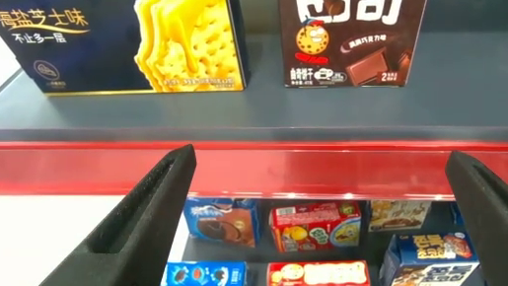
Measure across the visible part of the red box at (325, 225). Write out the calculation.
Actual span ≈ 13.9 cm
Endpoints: (272, 230), (360, 222)
Span in pixels = sqrt((360 - 272)^2 + (230 - 222)^2) = 88 px
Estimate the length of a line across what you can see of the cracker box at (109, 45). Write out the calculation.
Actual span ≈ 15.1 cm
Endpoints: (8, 45), (244, 45)
Span in pixels = 244 - 8 = 236 px
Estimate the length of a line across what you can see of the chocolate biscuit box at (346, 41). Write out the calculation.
Actual span ≈ 8.5 cm
Endpoints: (282, 41), (415, 41)
Span in pixels = 415 - 282 = 133 px
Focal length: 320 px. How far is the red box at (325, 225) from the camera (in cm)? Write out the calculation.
Distance from the camera = focal length * actual span / span in pixels = 320 * 13.9 / 88 = 50.5 cm
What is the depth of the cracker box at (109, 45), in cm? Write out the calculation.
Distance from the camera = focal length * actual span / span in pixels = 320 * 15.1 / 236 = 20.5 cm
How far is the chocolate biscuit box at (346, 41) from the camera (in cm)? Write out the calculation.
Distance from the camera = focal length * actual span / span in pixels = 320 * 8.5 / 133 = 20.5 cm
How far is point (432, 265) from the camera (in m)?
0.386
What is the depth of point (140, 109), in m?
0.225
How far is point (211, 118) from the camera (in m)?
0.216
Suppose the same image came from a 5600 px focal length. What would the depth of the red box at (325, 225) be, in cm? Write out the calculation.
Distance from the camera = focal length * actual span / span in pixels = 5600 * 13.9 / 88 = 884.5 cm
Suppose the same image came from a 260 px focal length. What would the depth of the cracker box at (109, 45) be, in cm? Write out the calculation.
Distance from the camera = focal length * actual span / span in pixels = 260 * 15.1 / 236 = 16.6 cm
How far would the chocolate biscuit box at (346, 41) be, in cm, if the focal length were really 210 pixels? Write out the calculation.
Distance from the camera = focal length * actual span / span in pixels = 210 * 8.5 / 133 = 13.4 cm
